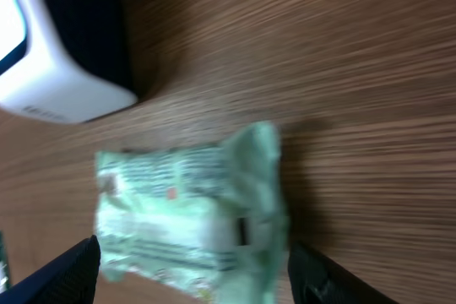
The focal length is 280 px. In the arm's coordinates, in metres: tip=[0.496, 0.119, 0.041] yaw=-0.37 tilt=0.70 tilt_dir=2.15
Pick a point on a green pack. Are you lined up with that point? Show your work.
Green pack: at (192, 220)
Where the gripper would land if lowered vertically: (215, 239)
Gap right in the picture ≈ -0.012 m
Gap up in the picture ≈ 0.005 m
Picture right, in the arm's axes = (cos(yaw), sin(yaw)) = (cos(-0.37), sin(-0.37)) = (0.932, -0.362)
Picture up, in the arm's axes = (-sin(yaw), cos(yaw)) = (0.362, 0.932)
Move = gap right * picture right + gap up * picture up = -0.012 * (0.932, -0.362) + 0.005 * (0.362, 0.932) = (-0.009, 0.009) m
Target = tip + move = (0.496, 0.119) + (-0.009, 0.009) = (0.487, 0.128) m
Length of the move = sqrt((-0.009)^2 + 0.009^2) = 0.013 m
Lined up (within 0.02 m)? 0.013 < 0.02, so yes
